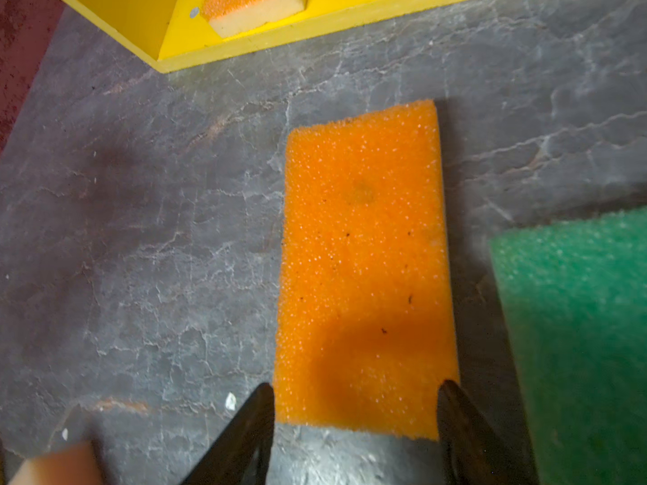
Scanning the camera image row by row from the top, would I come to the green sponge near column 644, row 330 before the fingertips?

yes

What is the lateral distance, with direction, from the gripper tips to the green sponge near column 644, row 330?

8.1 centimeters to the right

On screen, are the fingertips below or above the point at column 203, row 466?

above

